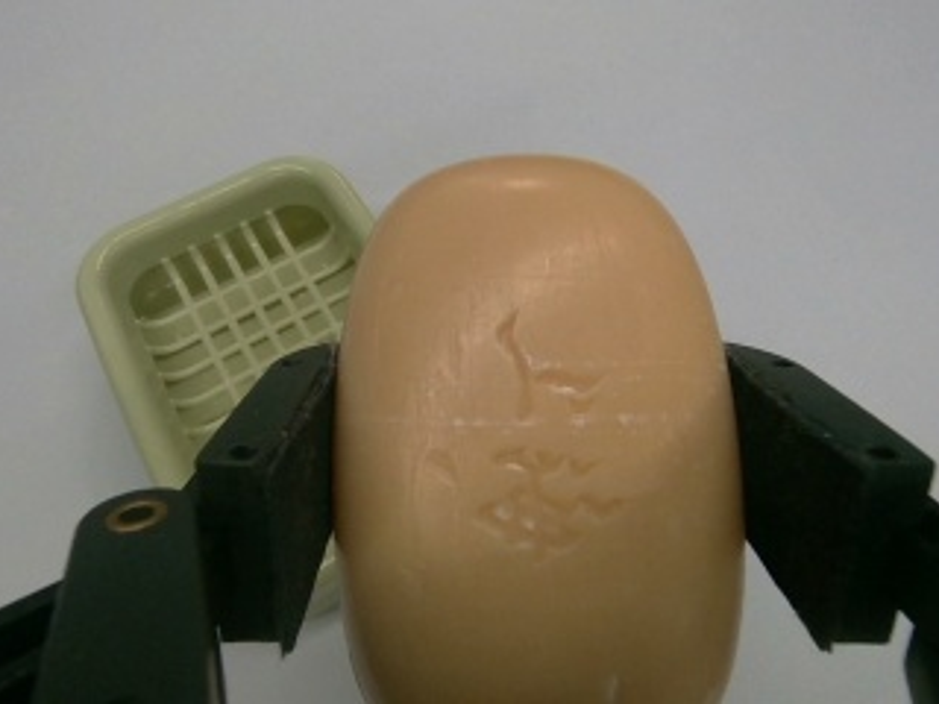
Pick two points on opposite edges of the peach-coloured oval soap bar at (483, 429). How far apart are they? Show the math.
True size ~ 5.1 cm
Opposite edges: (338, 429), (735, 429)
Size in the image = 735 - 338 = 397 px
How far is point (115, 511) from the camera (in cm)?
6.6
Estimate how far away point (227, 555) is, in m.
0.068
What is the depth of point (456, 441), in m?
0.075
